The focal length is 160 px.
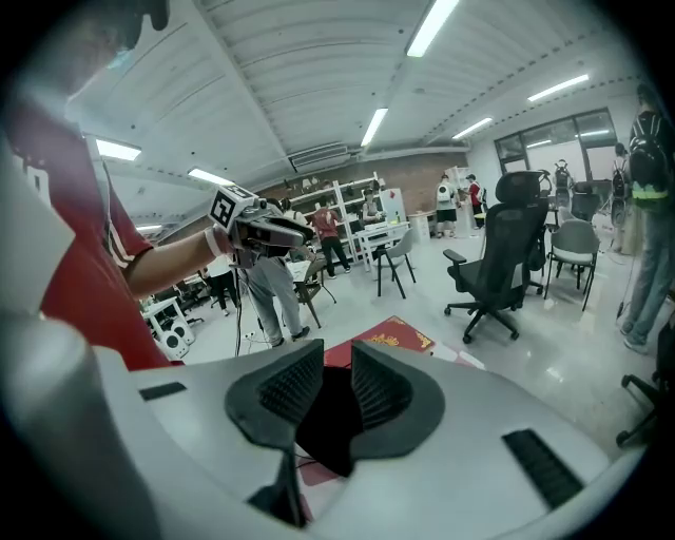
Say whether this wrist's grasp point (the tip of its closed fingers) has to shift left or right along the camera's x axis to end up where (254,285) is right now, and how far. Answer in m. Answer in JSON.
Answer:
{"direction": "left", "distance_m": 0.653}

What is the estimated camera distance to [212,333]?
213.0 cm

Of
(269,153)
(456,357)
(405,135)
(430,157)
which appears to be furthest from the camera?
(430,157)

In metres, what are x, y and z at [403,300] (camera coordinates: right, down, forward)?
(0.803, 0.438, 1.796)

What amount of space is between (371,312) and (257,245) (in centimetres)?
168.2

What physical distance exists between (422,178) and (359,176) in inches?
74.19

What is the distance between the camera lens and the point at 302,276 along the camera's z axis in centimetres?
152.2

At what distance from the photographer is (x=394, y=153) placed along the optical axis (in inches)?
143.99

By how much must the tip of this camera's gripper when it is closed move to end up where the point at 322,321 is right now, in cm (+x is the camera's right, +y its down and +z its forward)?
(-16.7, 64.7, 175.4)

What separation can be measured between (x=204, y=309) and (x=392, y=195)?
5696mm

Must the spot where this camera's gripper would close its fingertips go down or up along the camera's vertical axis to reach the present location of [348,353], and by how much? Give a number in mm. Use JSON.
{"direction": "down", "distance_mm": 197}

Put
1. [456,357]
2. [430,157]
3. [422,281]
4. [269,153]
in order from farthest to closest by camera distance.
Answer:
1. [430,157]
2. [269,153]
3. [422,281]
4. [456,357]

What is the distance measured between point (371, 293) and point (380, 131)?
11.832 ft

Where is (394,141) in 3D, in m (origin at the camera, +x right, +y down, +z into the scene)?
(1.622, -3.379, 3.623)

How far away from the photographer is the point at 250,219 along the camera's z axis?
25.7cm

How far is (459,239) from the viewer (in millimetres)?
3306

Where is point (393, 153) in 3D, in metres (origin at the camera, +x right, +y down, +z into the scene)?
(1.552, -2.979, 3.652)

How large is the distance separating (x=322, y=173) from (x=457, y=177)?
4050mm

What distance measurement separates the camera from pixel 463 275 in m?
1.007

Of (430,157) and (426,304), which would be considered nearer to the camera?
(426,304)

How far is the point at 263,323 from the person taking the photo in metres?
1.333

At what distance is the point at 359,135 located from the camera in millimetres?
3066

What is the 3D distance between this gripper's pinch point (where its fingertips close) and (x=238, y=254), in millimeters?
274

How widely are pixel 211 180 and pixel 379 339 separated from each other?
3.542 metres

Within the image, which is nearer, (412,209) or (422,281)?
(422,281)

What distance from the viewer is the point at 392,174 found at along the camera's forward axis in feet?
12.939

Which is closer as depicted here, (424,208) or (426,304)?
(426,304)
